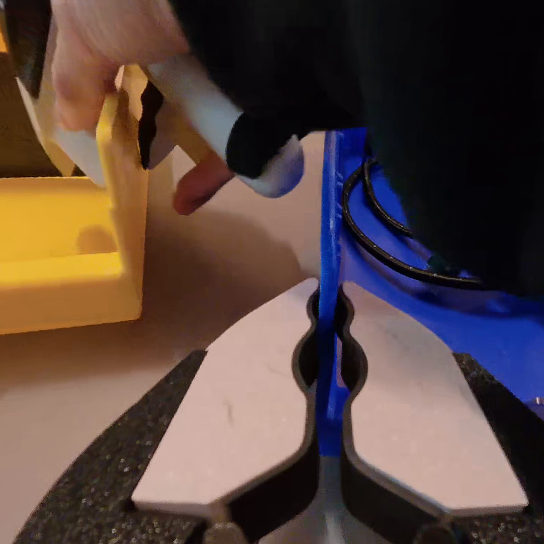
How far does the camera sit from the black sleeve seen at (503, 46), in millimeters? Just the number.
47

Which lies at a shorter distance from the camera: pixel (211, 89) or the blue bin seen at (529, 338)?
pixel (211, 89)

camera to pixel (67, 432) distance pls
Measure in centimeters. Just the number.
18.1

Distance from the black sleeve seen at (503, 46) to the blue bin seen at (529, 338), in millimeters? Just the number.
195

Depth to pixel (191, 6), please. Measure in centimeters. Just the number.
9.4

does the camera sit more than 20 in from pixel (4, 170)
no

